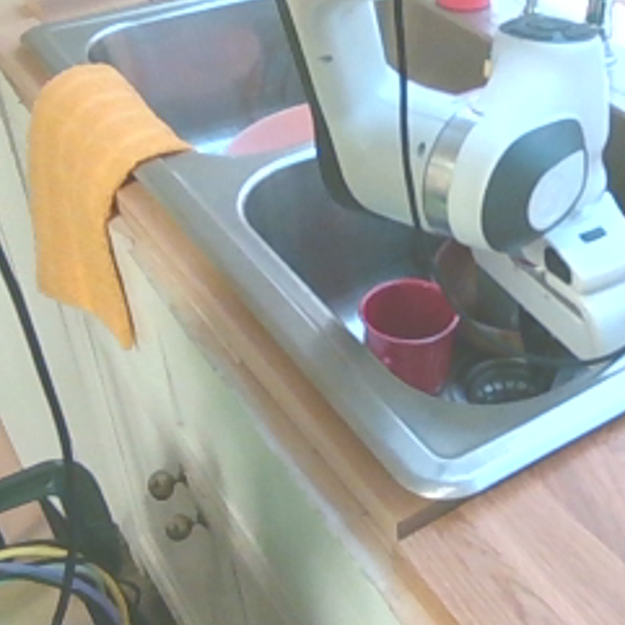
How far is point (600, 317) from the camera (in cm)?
74.4
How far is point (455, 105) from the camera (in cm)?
68.2
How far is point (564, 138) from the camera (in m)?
0.667
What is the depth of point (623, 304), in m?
0.751
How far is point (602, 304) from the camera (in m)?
0.744
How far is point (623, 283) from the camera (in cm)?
75.4
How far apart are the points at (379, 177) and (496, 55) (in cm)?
11.7
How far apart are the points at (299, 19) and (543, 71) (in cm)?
16.7
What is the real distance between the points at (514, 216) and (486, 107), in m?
0.076
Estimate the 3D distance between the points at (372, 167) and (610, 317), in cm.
20.8
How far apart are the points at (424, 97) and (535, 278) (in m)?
0.198
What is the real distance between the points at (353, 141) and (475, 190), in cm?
9.8
